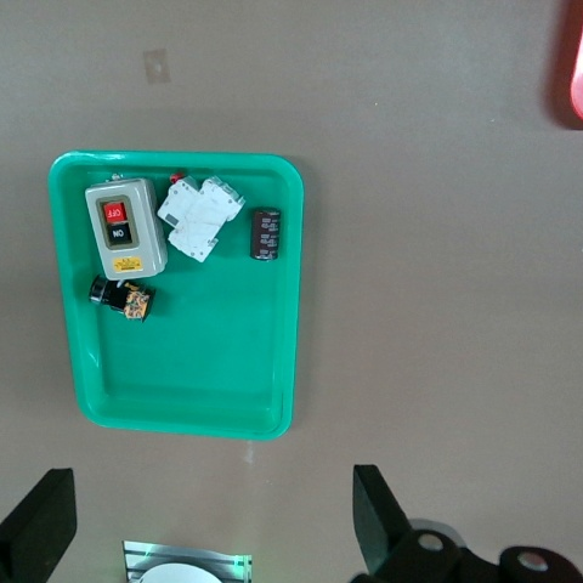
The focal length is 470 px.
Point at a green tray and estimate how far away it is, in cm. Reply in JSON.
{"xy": [207, 369], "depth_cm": 57.3}
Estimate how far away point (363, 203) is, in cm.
48.4
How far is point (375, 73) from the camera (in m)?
0.439
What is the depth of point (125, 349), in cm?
57.6
